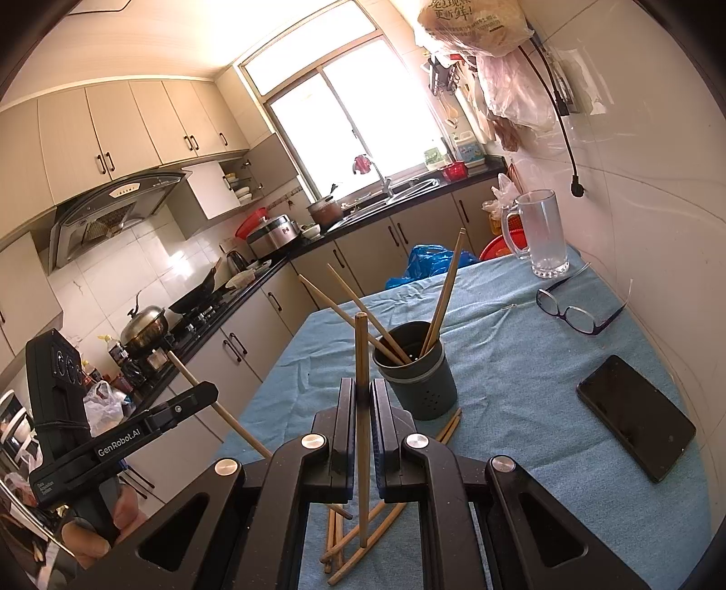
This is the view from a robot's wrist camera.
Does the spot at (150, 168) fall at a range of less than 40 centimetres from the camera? no
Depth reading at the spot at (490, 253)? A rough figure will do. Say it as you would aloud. ninety centimetres
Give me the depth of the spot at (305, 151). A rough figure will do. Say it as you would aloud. one hundred ninety-five centimetres
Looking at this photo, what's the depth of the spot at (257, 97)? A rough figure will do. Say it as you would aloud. one hundred seventy centimetres
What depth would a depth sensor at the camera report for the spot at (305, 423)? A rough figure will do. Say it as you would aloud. forty-two centimetres
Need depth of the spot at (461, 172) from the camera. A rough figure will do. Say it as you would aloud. one hundred thirty-one centimetres
